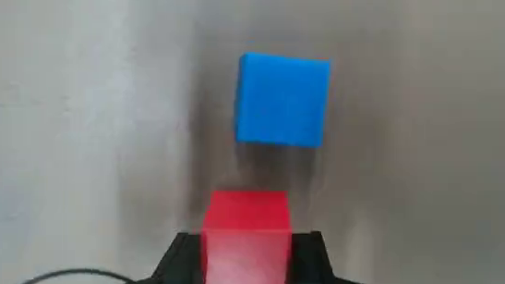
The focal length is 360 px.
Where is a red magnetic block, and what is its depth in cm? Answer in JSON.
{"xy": [246, 247], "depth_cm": 12.7}
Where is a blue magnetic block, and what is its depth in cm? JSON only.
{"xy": [282, 99], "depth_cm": 14.0}
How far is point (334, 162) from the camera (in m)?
0.185
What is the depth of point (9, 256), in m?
0.168
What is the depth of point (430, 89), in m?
0.186
